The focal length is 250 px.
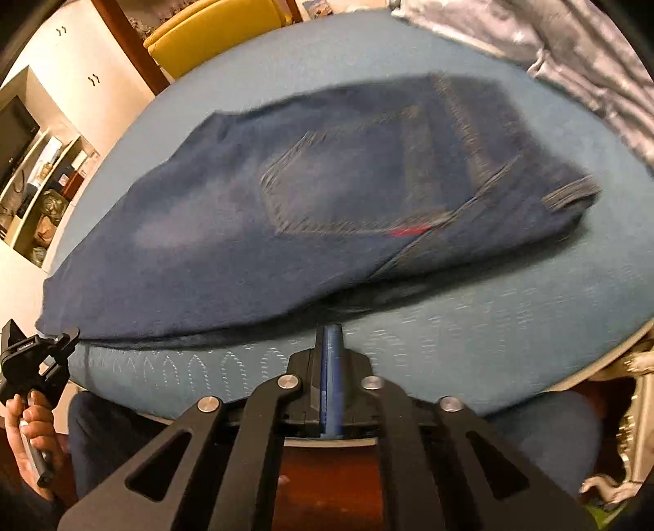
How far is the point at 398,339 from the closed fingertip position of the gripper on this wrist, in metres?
0.040

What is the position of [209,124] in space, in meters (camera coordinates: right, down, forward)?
(-0.146, -0.179, 0.241)

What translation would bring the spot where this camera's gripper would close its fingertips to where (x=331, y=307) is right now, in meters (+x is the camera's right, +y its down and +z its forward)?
(0.000, -0.015, 0.025)

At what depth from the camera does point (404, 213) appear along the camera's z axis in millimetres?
133

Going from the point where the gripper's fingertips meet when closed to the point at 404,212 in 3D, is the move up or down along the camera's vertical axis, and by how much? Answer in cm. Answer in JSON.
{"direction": "up", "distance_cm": 7.0}

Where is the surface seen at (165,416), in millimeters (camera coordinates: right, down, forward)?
(-146, 128, 161)

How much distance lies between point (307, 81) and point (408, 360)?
1.365 ft

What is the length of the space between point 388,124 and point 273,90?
30.4 cm

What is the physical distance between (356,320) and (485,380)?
0.088m

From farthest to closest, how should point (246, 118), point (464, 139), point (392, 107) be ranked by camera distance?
point (246, 118) → point (392, 107) → point (464, 139)

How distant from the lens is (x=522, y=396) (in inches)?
4.08

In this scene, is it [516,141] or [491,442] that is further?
[516,141]

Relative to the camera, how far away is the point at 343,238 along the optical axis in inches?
5.51

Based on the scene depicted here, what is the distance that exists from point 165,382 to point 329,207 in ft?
0.657

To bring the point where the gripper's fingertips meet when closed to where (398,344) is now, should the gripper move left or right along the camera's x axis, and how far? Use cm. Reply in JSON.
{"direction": "right", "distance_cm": 3.9}

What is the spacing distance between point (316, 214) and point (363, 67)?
348mm

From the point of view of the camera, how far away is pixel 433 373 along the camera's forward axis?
4.98 inches

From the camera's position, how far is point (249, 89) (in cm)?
38.2

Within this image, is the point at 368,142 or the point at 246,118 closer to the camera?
the point at 368,142

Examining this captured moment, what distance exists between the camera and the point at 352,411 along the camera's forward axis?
7.3 centimetres

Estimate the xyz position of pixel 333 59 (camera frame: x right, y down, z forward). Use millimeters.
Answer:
(8, -416, 360)

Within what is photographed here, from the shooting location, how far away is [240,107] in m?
0.345

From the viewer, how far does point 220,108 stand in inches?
14.78

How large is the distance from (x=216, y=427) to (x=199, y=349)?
0.133 meters

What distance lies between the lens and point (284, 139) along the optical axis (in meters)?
0.185

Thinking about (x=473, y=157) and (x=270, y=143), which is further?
(x=270, y=143)

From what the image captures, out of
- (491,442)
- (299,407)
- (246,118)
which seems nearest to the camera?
(491,442)
